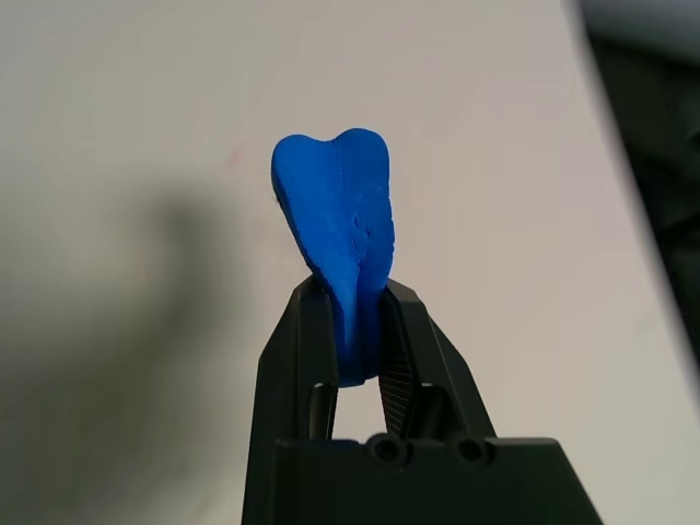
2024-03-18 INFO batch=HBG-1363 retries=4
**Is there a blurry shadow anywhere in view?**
Yes, there is a soft shadow on the left side.

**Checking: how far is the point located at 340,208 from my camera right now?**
4.6 inches

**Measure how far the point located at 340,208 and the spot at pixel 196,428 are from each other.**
5.5 inches

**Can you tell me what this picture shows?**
A black two-fingered gripper is pinching a lumpy blue piece that looks like modelling clay, above a plain surface.

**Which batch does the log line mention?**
The log line mentions batch HBG-1363.

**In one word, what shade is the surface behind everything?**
Pale

